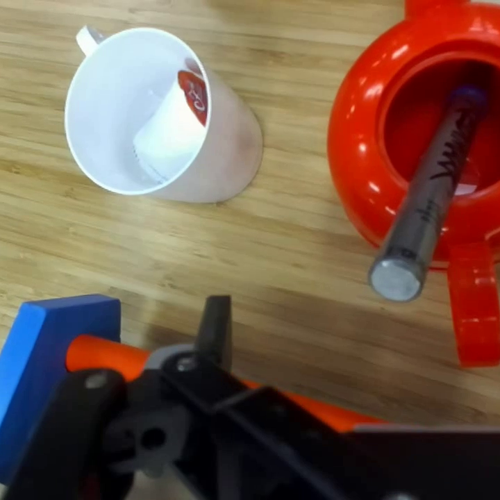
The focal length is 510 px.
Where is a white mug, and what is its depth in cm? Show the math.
Position in the image: (233, 155)
Endpoints: (65, 103), (259, 125)
Size in the image = sqrt((259 - 65)^2 + (125 - 103)^2) = 195 px
Real size ≈ 9.7 cm
Distance = focal length * real size / size in the image = 510 * 9.7 / 195 = 25.4 cm
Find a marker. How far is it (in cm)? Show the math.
Position in the image: (432, 198)
Endpoints: (410, 184), (450, 203)
Size in the image = sqrt((450 - 410)^2 + (203 - 184)^2) = 44 px
Real size ≈ 1.4 cm
Distance = focal length * real size / size in the image = 510 * 1.4 / 44 = 16.2 cm
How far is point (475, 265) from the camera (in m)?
0.18
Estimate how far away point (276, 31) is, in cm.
28.9
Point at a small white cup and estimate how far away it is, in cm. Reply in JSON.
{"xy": [169, 135], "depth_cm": 24.9}
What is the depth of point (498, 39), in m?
0.18
